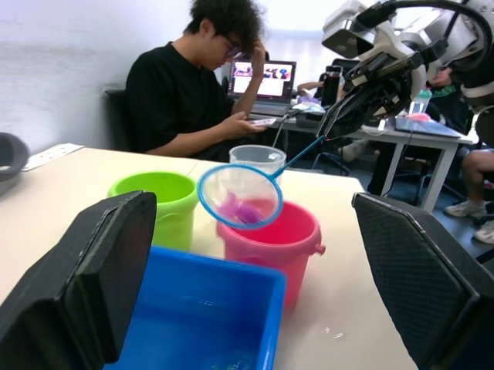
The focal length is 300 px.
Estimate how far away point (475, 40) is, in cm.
31.5
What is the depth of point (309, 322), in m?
0.329
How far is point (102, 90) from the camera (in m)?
1.038
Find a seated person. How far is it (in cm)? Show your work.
Pixel: (189, 96)
Edge pixels: (127, 79), (261, 81)
Apparent span = √((261 − 127)² + (81 − 79)²) = 134 px
Physical span ≈ 46.1 cm
Distance = focal length × physical span ÷ apparent span = 300 × 46.1 ÷ 134 = 103.2 cm
